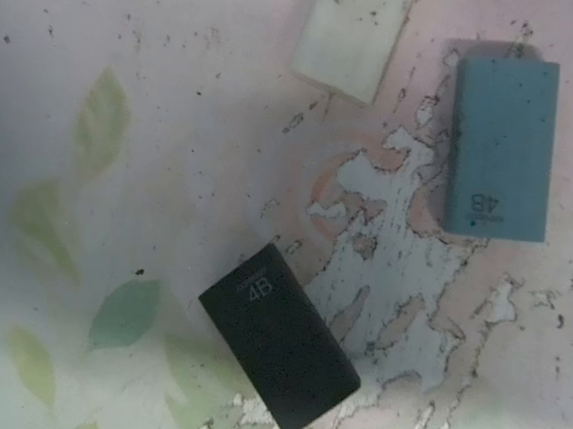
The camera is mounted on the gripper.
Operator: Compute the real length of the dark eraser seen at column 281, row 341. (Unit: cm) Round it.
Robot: Around 4 cm.
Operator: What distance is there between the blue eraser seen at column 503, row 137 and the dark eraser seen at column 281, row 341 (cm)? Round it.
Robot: Around 8 cm.
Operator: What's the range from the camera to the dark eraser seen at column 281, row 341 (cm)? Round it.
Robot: Around 14 cm.
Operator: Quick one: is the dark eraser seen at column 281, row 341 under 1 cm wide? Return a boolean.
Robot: False
